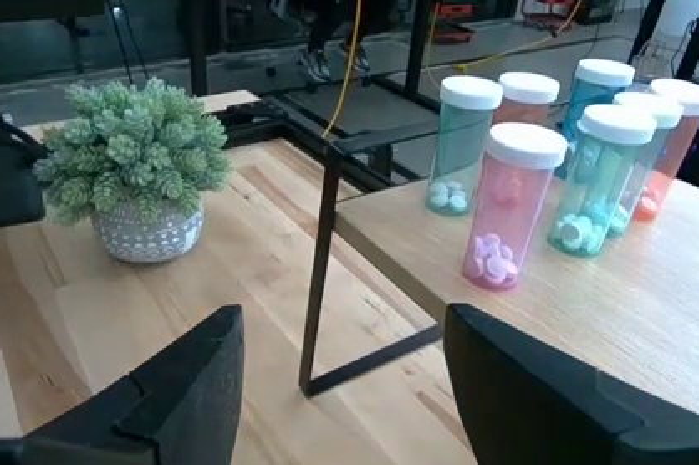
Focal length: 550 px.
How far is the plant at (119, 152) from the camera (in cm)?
41.6
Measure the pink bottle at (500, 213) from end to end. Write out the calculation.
Physical span ≈ 6.4 cm
Opposite edges: (475, 283), (533, 126)
Apparent span = √((533 − 475)² + (283 − 126)²) = 167 px
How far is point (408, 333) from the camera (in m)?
0.41
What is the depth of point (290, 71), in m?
3.53
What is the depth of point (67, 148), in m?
0.40
